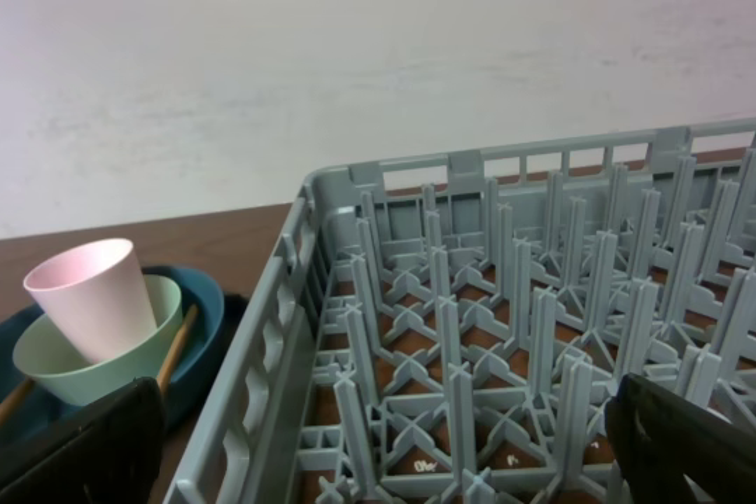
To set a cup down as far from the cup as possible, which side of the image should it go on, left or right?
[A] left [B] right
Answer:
[B]
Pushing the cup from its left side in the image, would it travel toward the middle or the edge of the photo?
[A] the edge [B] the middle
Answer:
[B]
